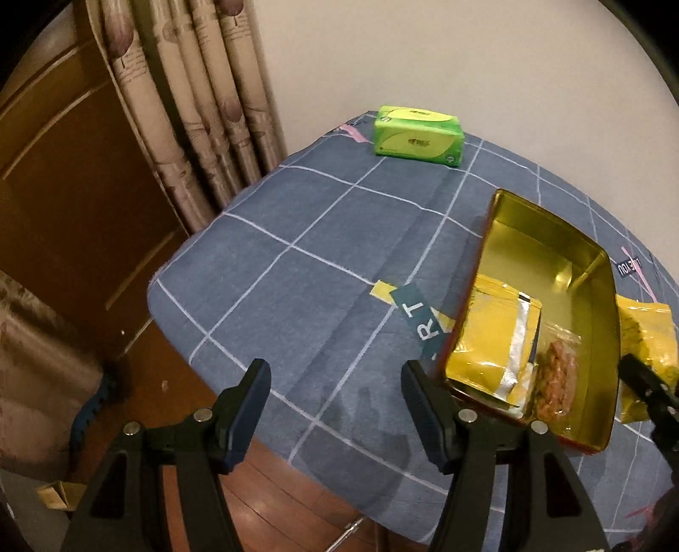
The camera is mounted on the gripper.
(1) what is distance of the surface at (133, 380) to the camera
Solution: Approx. 0.724 m.
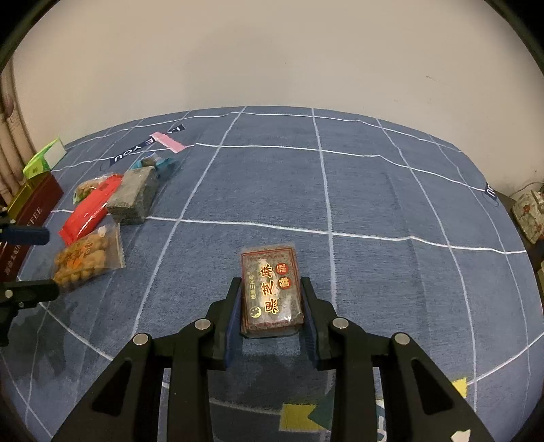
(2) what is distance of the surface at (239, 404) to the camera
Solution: Approx. 0.083 m.
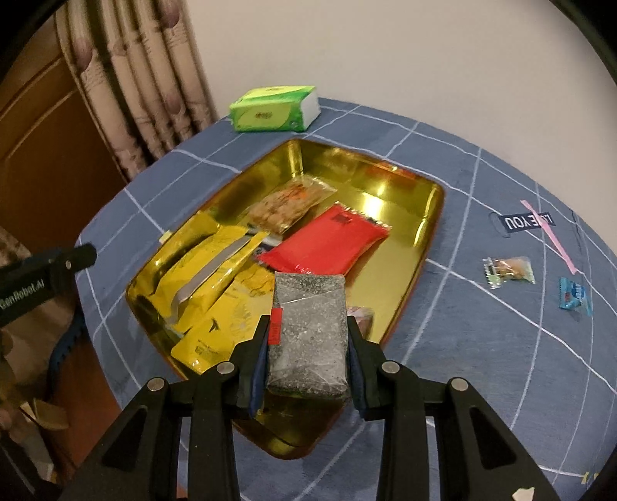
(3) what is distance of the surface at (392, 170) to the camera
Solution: Approx. 0.204 m.
